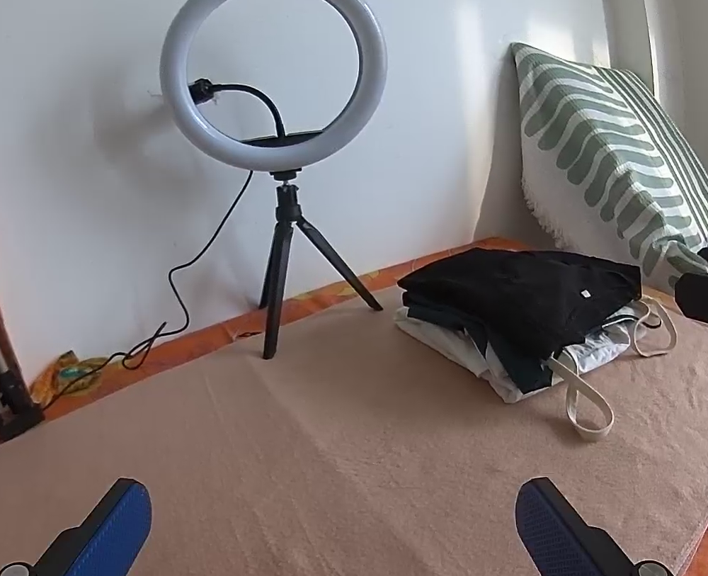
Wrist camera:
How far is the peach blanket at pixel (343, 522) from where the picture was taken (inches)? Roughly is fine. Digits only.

11

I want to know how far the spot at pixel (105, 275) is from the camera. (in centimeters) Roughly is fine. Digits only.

51

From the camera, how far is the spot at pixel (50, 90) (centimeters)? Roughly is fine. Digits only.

40

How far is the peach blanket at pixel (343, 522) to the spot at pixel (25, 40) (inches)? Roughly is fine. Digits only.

25

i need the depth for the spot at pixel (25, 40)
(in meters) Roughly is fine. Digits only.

0.36

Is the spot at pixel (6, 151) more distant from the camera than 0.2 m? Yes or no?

Yes

